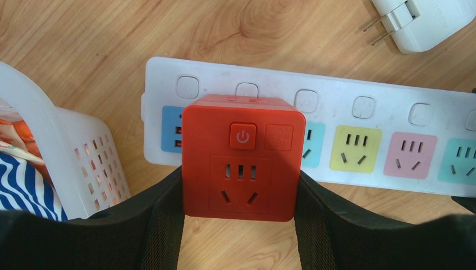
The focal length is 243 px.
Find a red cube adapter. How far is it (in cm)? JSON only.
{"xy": [242, 163], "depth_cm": 11.8}
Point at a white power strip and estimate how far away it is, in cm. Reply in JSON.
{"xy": [365, 104], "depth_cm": 17.1}
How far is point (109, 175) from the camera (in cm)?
17.5
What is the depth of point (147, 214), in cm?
7.6
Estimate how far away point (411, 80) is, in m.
0.196
